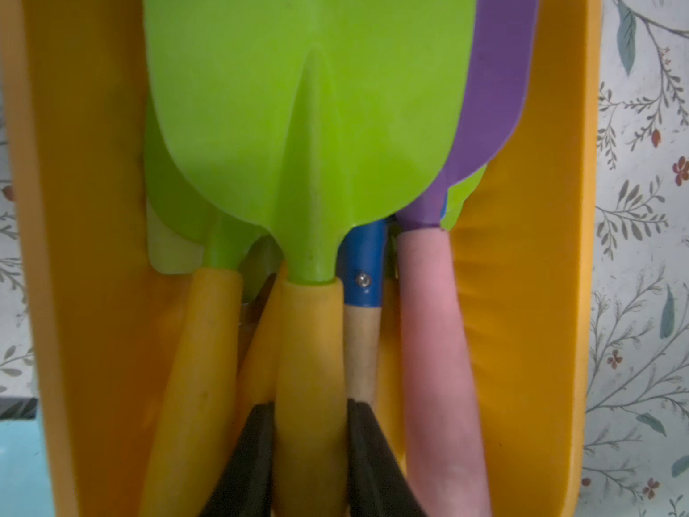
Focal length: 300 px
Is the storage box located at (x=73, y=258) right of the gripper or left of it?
left
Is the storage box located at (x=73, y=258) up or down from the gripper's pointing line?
up
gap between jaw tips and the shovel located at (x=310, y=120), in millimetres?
83 mm
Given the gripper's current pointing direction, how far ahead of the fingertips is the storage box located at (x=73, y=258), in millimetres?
5 mm
